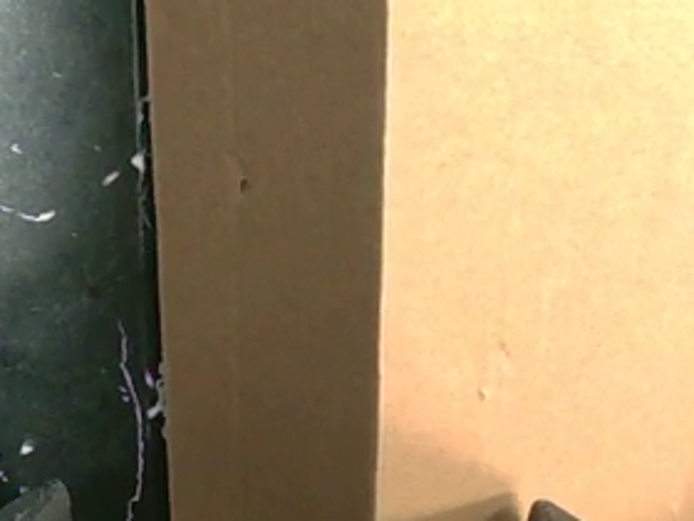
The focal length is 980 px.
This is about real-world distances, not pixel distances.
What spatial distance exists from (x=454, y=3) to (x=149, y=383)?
79 mm

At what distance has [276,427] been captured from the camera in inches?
5.42

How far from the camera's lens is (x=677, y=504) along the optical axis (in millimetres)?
181

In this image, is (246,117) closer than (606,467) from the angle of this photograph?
Yes

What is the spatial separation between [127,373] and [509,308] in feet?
0.208

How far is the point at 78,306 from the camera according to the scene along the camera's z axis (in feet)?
0.492

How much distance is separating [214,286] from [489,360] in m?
0.041

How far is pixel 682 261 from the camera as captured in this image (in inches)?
6.54

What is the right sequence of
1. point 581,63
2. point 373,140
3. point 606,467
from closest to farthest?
point 373,140 → point 581,63 → point 606,467

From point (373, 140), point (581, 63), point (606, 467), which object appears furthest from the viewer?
point (606, 467)

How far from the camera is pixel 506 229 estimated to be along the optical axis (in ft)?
0.437

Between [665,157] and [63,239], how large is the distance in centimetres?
9.4

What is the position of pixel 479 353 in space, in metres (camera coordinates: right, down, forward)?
(0.018, 0.013, 0.134)

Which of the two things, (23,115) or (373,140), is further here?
(23,115)

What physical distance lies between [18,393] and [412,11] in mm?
81

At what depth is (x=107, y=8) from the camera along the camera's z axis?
147 mm

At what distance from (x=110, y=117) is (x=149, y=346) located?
37 millimetres

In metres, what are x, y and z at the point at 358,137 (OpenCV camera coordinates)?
(0.001, -0.014, 0.119)

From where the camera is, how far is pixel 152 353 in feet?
0.519

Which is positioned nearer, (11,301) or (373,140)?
(373,140)

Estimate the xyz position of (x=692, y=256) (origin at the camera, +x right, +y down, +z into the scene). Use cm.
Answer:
(5.8, 0.0, 16.8)

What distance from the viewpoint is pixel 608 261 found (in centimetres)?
15.1

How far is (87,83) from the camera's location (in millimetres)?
146
